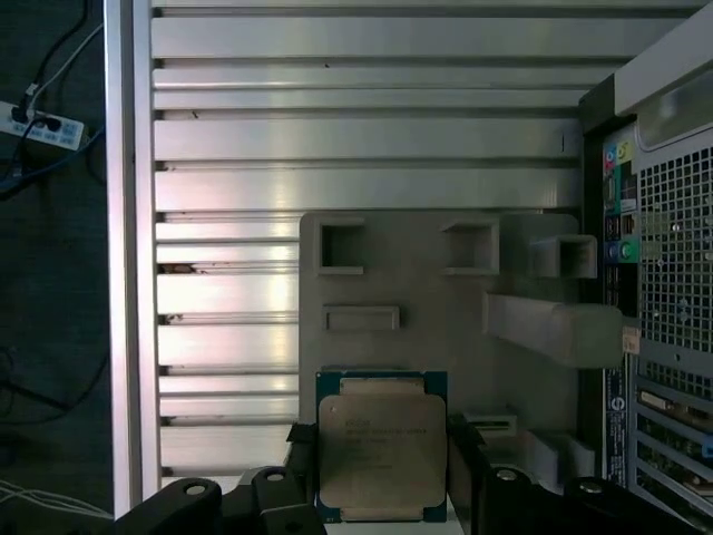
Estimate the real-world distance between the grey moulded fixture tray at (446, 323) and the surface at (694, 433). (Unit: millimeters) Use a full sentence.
In the real scene, the grey moulded fixture tray at (446, 323) and the surface at (694, 433) are separated by 164 mm, point to point.
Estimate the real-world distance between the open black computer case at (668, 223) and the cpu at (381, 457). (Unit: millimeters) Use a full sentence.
In the real scene, the open black computer case at (668, 223) and the cpu at (381, 457) are separated by 236 mm, point to point.
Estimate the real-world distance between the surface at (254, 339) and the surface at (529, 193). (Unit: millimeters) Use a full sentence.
In the real scene, the surface at (254, 339) and the surface at (529, 193) are separated by 244 mm, point to point.
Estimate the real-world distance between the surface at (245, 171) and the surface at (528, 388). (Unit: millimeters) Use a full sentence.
In the real scene, the surface at (245, 171) and the surface at (528, 388) are separated by 277 mm, point to point.
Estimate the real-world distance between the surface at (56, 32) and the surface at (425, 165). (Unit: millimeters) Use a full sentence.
In the real scene, the surface at (56, 32) and the surface at (425, 165) are separated by 1255 mm, point to point.
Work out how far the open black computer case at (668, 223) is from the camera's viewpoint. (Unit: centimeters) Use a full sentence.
Measured from the camera, the open black computer case at (668, 223) is 26.4 cm away.
